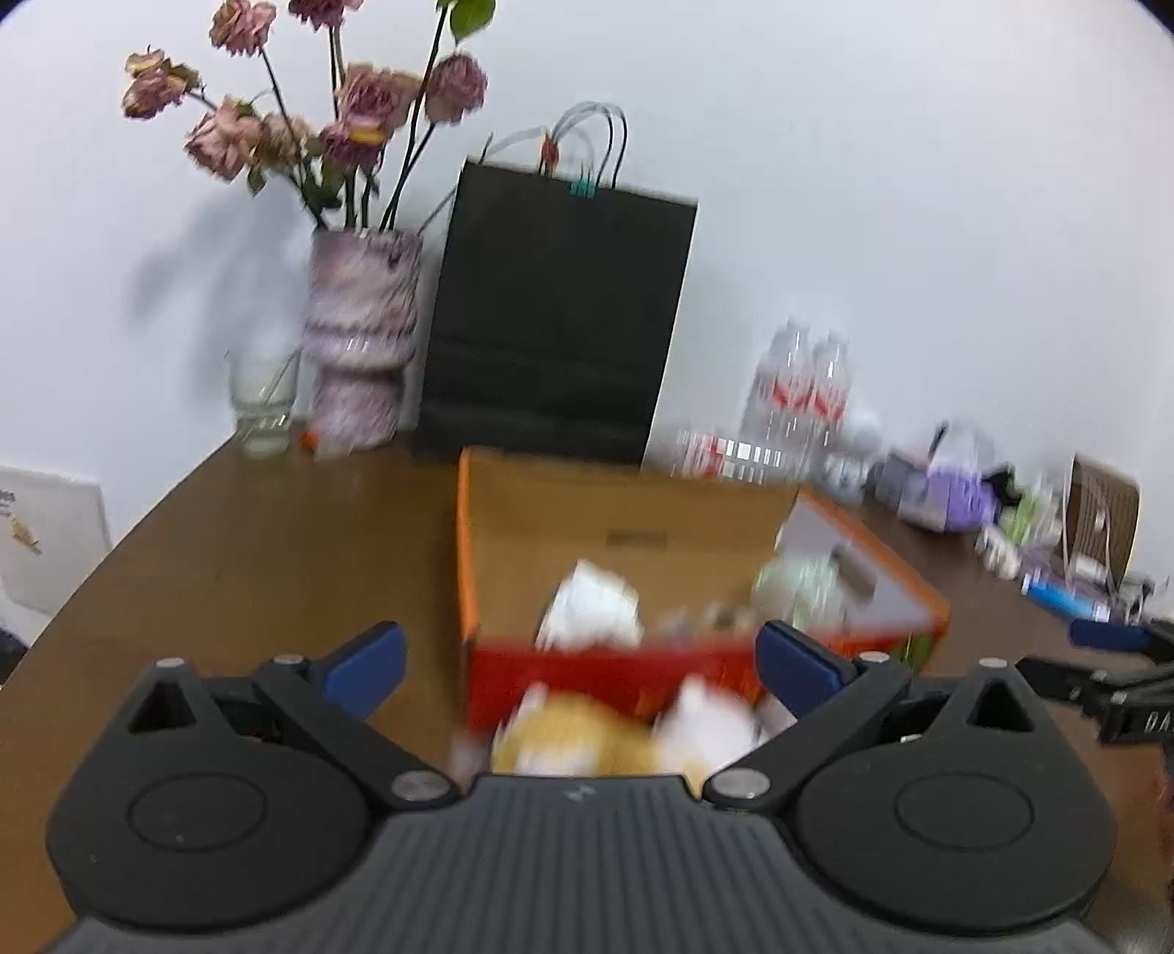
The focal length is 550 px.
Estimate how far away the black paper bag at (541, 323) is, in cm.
59.4
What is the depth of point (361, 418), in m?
0.579
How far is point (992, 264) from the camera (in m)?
0.705
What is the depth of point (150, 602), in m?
0.288
